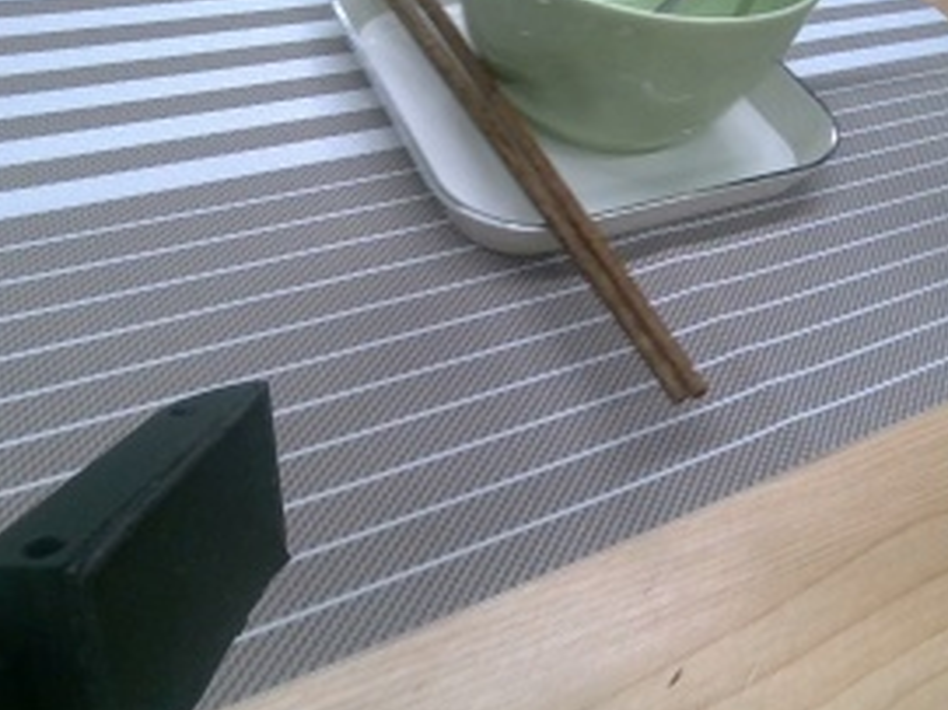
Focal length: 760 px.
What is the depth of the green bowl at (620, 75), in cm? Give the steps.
Actual size ≈ 9.5 cm
Opposite edges: (477, 48), (788, 48)
Size in the image = 788 - 477 = 311 px
Distance from the camera = focal length * actual size / size in the image = 760 * 9.5 / 311 = 23.2 cm
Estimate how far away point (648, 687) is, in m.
0.165
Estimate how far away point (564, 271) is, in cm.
23.3
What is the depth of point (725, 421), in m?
0.209
